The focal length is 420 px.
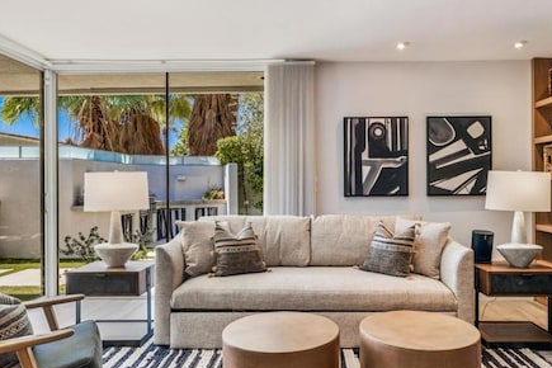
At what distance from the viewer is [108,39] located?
12.6 feet

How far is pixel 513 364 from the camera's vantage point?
8.83 ft

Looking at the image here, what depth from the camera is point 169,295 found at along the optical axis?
3159 mm

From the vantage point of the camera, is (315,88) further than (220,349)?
Yes

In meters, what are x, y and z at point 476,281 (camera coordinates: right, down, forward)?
(1.58, 0.76, 3.17)

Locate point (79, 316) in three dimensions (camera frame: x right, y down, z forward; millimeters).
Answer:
(-1465, 994, 3210)

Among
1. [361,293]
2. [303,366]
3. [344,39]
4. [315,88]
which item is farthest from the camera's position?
[315,88]

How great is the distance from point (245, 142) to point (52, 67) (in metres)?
2.18

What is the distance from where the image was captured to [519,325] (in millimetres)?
3326

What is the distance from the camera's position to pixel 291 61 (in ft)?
14.3

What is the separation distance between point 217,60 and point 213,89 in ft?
1.48

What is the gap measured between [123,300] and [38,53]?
2633mm

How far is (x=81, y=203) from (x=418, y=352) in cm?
421

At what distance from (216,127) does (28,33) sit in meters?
1.93

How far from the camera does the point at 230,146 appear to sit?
480cm

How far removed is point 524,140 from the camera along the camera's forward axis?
13.9 feet

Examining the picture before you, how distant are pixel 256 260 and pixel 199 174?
5.86 feet

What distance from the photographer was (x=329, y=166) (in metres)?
4.41

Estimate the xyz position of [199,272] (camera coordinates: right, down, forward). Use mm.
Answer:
(-610, 714, 3406)

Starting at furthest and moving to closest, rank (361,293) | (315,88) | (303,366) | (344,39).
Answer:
(315,88) > (344,39) > (361,293) > (303,366)

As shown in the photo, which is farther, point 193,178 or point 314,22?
point 193,178

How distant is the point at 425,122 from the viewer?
4.31 m

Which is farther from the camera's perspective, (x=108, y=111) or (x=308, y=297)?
(x=108, y=111)
